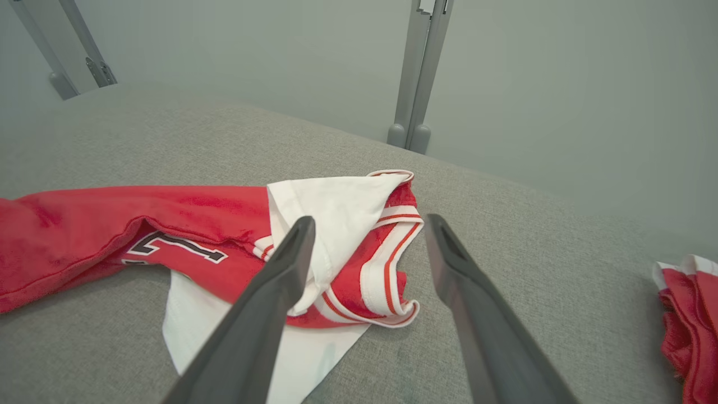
[request] Quick check: how far is the spot at pixel x=662, y=218 from the collar near x=392, y=263? I need it in centimeters. Just the number.
[reply] 75.2
[request] Identify the one closer to the camera: the spot at pixel x=108, y=143 or the collar near x=392, y=263.
[reply] collar near x=392, y=263
[request] Is the spot at pixel x=475, y=34 out past 100 centimeters from the camera?
[reply] no
[request] Which of the spot at pixel x=532, y=45 and the spot at pixel x=636, y=344 is the camera farther from?
[reply] spot at pixel x=532, y=45
[request] I want the depth gap: how far behind the spot at pixel x=385, y=314 is the spot at pixel x=294, y=135? I need it in centimeters. Just the number.
[reply] 19.4
[request] Camera-to-spot at pixel x=662, y=218 range? I need it in centimeters. Just the number.
[reply] 57.5
[request] Quick check: how far is the spot at pixel x=636, y=344 from the spot at pixel x=294, y=135? I need it in centimeters. Just the number.
[reply] 38.9
